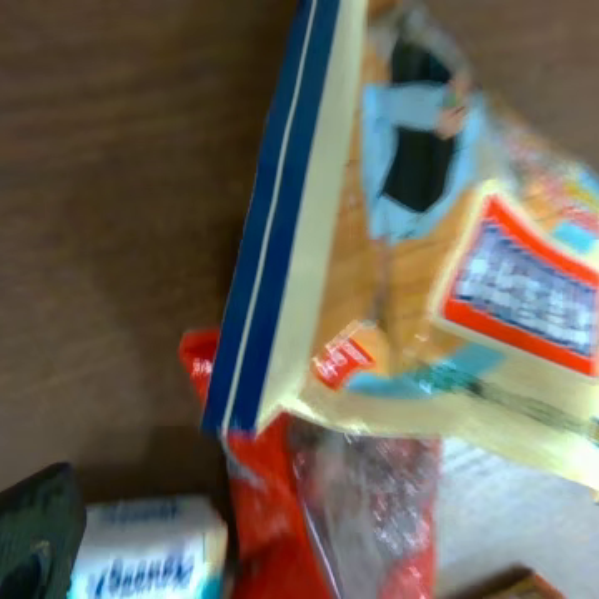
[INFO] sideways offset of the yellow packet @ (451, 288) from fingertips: 3 cm right
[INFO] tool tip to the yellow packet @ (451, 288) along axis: 8 cm
